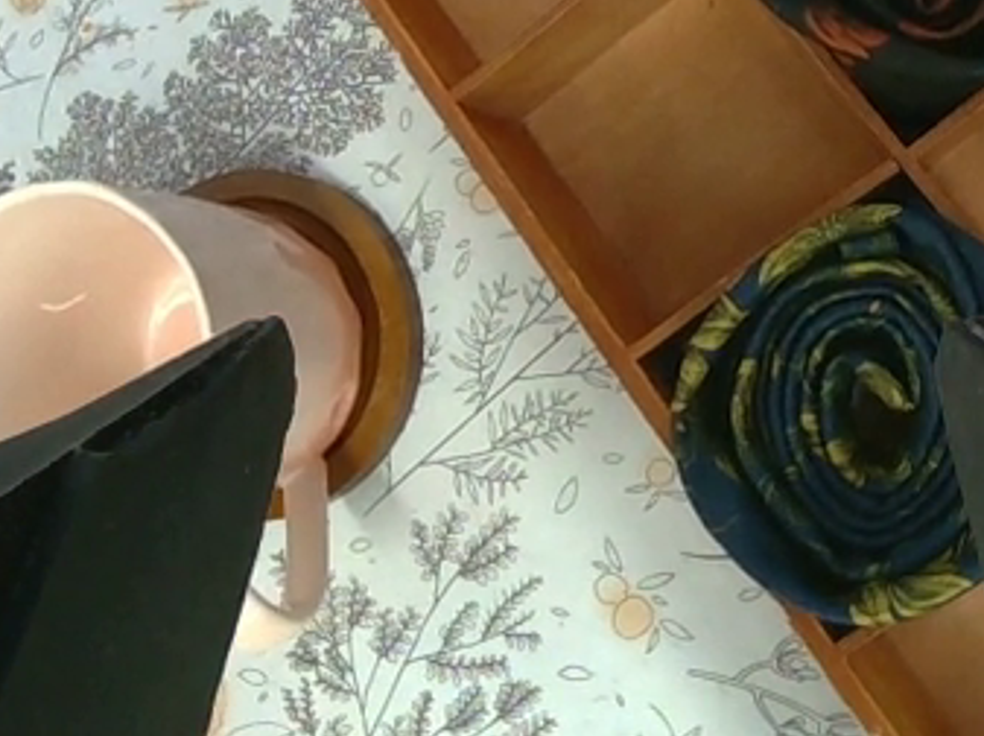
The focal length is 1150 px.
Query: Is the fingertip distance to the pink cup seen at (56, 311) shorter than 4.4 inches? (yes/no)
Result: No.
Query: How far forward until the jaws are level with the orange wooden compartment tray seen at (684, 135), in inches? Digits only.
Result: 5.8
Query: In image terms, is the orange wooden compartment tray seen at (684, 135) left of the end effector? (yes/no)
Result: No.
